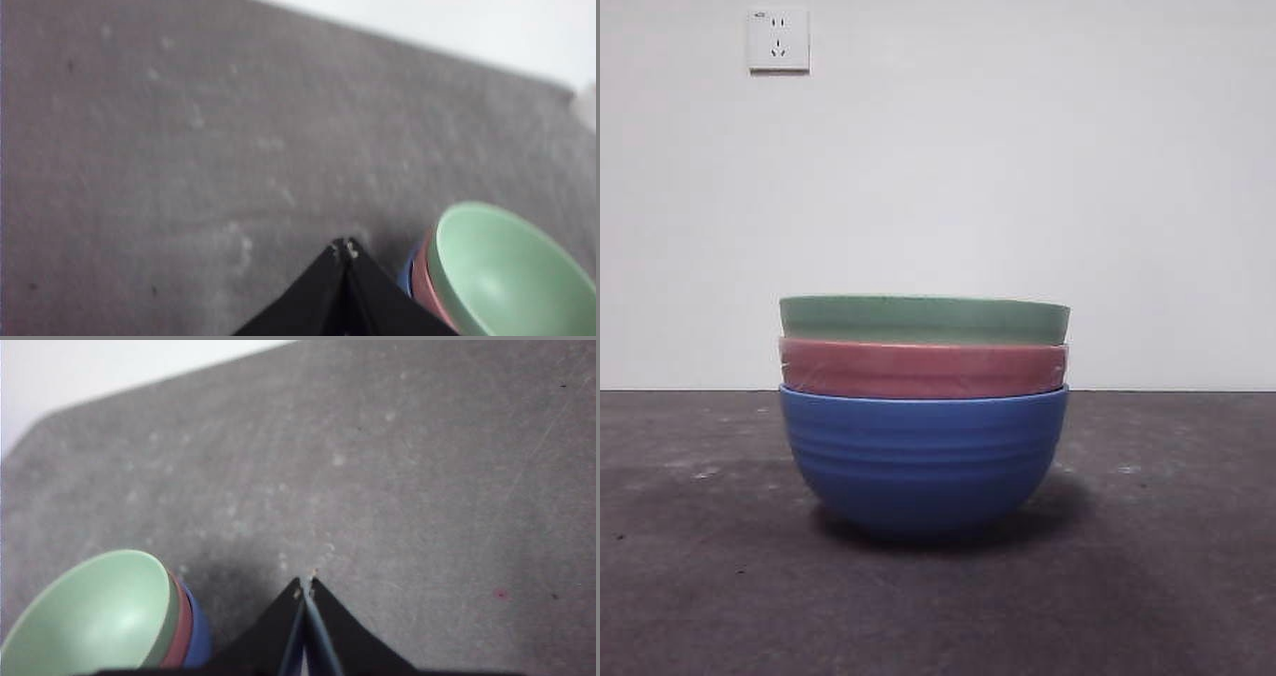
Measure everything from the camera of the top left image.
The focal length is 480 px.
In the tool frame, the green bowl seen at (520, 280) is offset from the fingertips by 15.3 centimetres right, 17.2 centimetres down and 23.7 centimetres forward.
